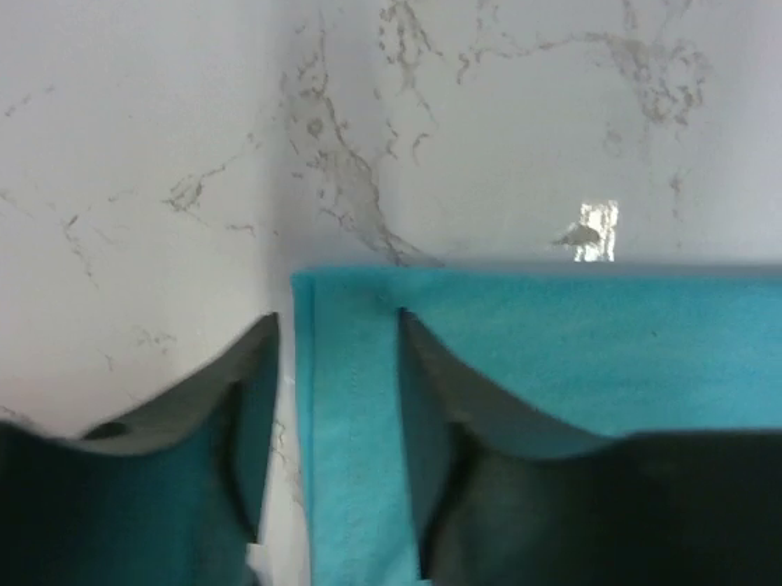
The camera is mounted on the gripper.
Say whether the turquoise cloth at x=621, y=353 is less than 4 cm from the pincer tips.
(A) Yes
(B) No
(B)

